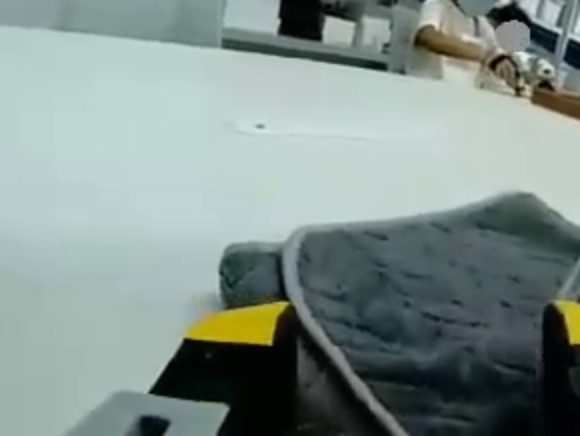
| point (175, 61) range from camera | 70.6 cm |
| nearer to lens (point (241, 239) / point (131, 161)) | point (241, 239) |
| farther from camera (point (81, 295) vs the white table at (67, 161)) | the white table at (67, 161) |
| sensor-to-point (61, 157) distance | 29.6 cm |
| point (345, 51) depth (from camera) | 238.1 cm |
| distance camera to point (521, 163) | 49.4 cm |
